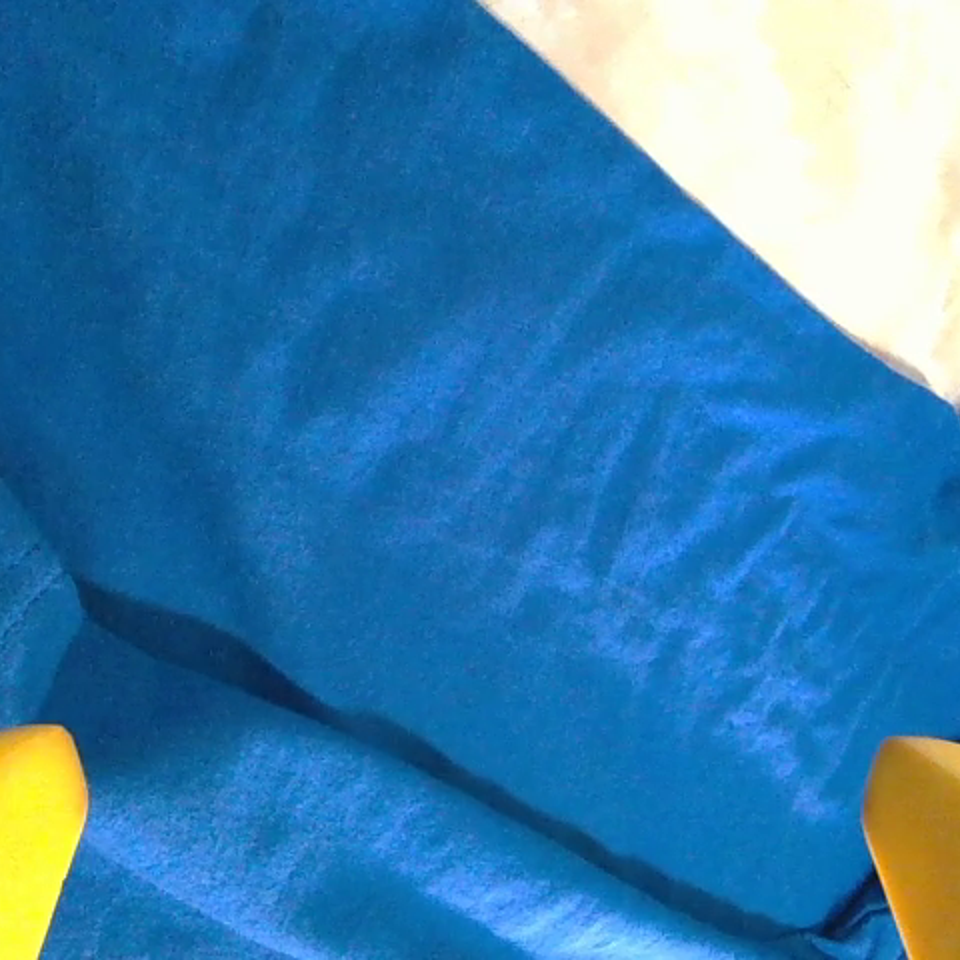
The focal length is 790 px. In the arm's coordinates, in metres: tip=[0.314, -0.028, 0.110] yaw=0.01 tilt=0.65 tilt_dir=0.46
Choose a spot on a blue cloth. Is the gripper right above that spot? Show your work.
Blue cloth: at (441, 399)
Going straight down, the gripper lands at: (229, 579)
Gap right in the image ≈ 0.051 m
Gap up in the image ≈ 0.036 m
Image right, in the arm's axes = (cos(yaw), sin(yaw)) = (cos(0.01), sin(0.01)) = (1.000, 0.010)
Image up, in the arm's axes = (-sin(yaw), cos(yaw)) = (-0.010, 1.000)
Move = gap right * image right + gap up * image up = 0.051 * (1.000, 0.010) + 0.036 * (-0.010, 1.000) = (0.051, 0.037) m
Target = tip + move = (0.314, -0.028) + (0.051, 0.037) = (0.365, 0.009) m
Length of the move = sqrt(0.051^2 + 0.037^2) = 0.063 m
Lined up (within 0.02 m)? 0.063 >= 0.02, so no
